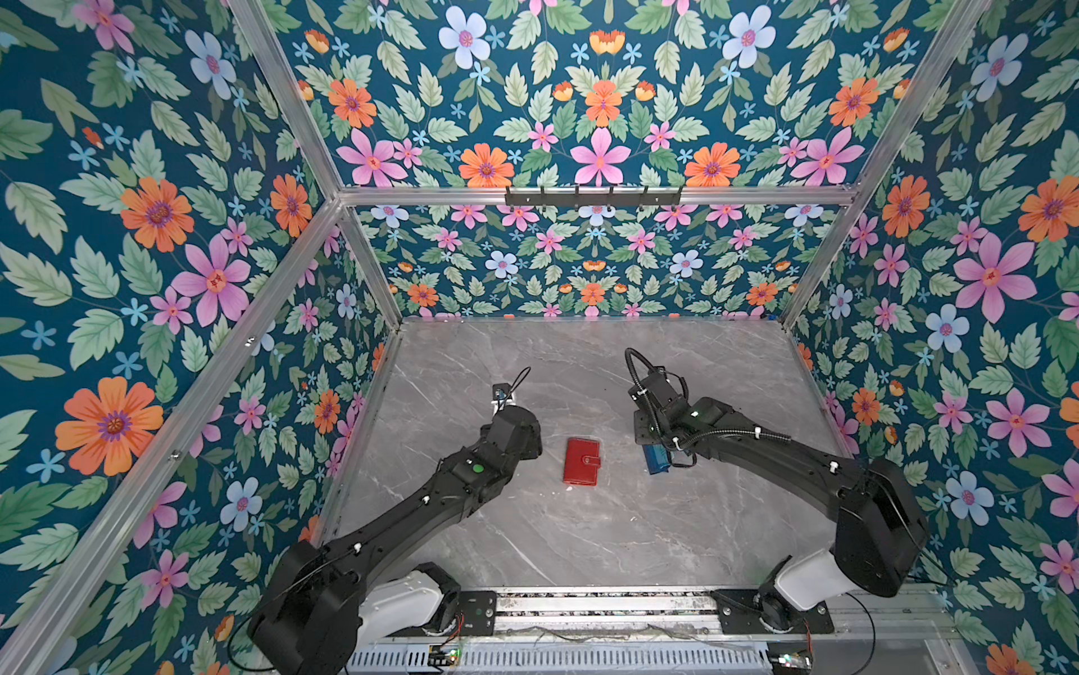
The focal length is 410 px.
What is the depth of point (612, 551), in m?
0.829
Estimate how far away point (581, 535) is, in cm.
85.4
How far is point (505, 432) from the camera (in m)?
0.629
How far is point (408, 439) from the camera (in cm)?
99.2
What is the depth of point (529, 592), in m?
0.790
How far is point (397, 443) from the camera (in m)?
0.986
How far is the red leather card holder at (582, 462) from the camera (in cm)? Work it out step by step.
Endpoints: (579, 485), (584, 438)
Real size: about 10.6 cm
Size in pixels = sqrt((584 - 579)^2 + (485 - 438)^2) = 47 px
Depth = focal length * real size / size in pixels = 410 * 10.6 / 47 = 92.5 cm
